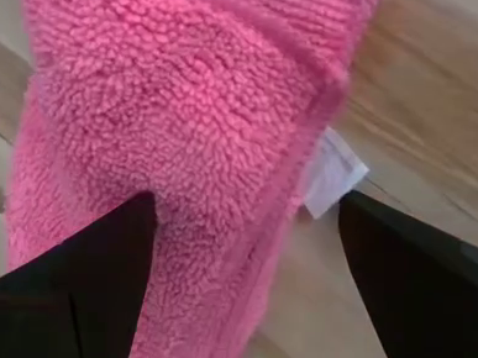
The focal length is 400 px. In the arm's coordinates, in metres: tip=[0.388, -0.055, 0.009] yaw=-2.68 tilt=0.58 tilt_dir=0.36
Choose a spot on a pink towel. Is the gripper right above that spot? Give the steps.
Pink towel: pixel (199, 14)
Going straight down, the gripper lands at: (265, 198)
Error right in the picture ≈ -0.021 m
Error up in the picture ≈ 0.050 m
Picture right, in the arm's axes = (cos(yaw), sin(yaw)) = (cos(-2.68), sin(-2.68)) = (-0.895, -0.445)
Picture up, in the arm's axes = (-sin(yaw), cos(yaw)) = (0.445, -0.895)
Move = error right × picture right + error up × picture up = -0.021 × (-0.895, -0.445) + 0.050 × (0.445, -0.895) = (0.041, -0.035) m
New position = tip + move = (0.388, -0.055) + (0.041, -0.035) = (0.429, -0.090) m
Length of the move = √(0.041² + (-0.035)²) = 0.054 m
Lined up (within 0.02 m)? 0.054 ≥ 0.02, so no
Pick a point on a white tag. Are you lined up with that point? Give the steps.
White tag: pixel (336, 169)
Going straight down, the gripper lands at: (265, 198)
Error right in the picture ≈ 0.017 m
Error up in the picture ≈ 0.010 m
Picture right, in the arm's axes = (cos(yaw), sin(yaw)) = (cos(-2.68), sin(-2.68)) = (-0.895, -0.445)
Picture up, in the arm's axes = (-sin(yaw), cos(yaw)) = (0.445, -0.895)
Move = error right × picture right + error up × picture up = 0.017 × (-0.895, -0.445) + 0.010 × (0.445, -0.895) = (-0.011, -0.017) m
New position = tip + move = (0.388, -0.055) + (-0.011, -0.017) = (0.377, -0.072) m
Length of the move = √((-0.011)² + (-0.017)²) = 0.02025 m
Lined up (within 0.02 m)? 0.02025 ≥ 0.02, so no
